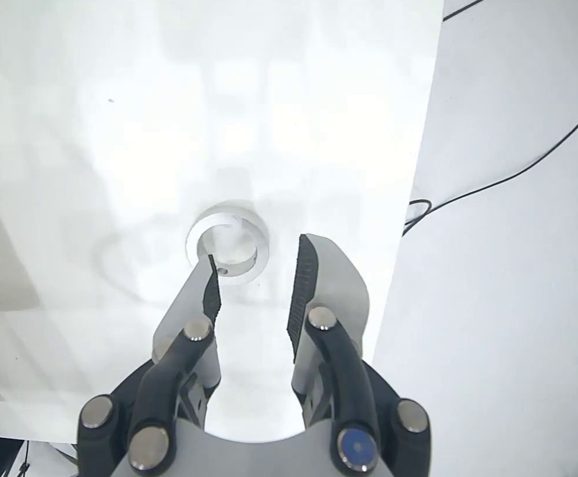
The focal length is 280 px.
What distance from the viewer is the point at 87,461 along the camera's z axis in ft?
0.184

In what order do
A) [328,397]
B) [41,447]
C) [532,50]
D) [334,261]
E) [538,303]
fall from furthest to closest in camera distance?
[41,447], [538,303], [532,50], [334,261], [328,397]

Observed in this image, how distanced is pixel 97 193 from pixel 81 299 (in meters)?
0.092

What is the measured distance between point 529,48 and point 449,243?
506 millimetres

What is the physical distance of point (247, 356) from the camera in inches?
9.28

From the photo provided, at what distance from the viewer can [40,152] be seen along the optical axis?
14.8 centimetres

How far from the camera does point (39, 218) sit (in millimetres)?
167

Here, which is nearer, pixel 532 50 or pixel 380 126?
pixel 380 126

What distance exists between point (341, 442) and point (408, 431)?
0.021 metres

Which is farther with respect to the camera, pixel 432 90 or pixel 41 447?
pixel 41 447

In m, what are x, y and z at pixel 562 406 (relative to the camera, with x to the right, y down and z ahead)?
(1.196, 0.729, 1.209)

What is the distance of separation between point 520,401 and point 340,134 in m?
1.562

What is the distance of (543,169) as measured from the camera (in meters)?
0.760

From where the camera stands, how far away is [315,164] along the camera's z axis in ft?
0.532

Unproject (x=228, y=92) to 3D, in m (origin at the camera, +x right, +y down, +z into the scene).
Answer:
(-0.031, -0.073, 0.142)

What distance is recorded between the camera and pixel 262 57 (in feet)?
0.446

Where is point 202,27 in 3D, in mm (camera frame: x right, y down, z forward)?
(-41, -98, 128)

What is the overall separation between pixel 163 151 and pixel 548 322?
1.321 metres

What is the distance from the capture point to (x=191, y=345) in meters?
0.079

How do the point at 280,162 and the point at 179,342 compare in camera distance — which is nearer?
the point at 179,342

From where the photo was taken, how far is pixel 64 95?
5.33 inches

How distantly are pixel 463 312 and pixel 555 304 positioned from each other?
0.321 metres

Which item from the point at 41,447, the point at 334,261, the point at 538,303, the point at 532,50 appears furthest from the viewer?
the point at 41,447
